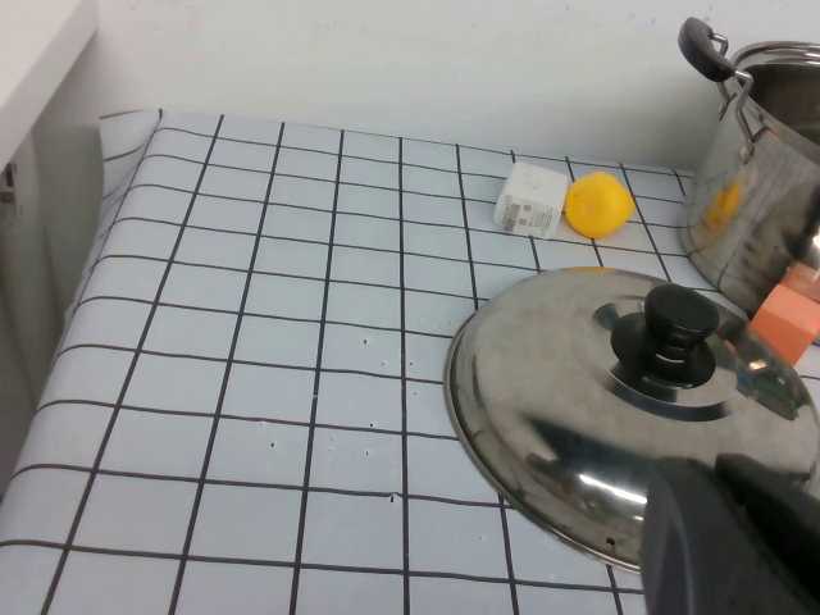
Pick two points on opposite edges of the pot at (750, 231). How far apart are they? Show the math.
Actual size ≈ 19.2 cm
Opposite edges: (748, 46), (748, 311)
Size in the image = 311 - 46 = 265 px
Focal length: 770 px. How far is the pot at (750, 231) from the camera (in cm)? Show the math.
Distance = focal length × actual size / size in the image = 770 × 19.2 / 265 = 55.8 cm
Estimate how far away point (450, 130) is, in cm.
65.6
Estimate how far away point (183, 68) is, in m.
0.606
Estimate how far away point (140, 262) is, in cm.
46.8
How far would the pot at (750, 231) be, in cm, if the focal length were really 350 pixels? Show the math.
Distance = focal length × actual size / size in the image = 350 × 19.2 / 265 = 25.4 cm
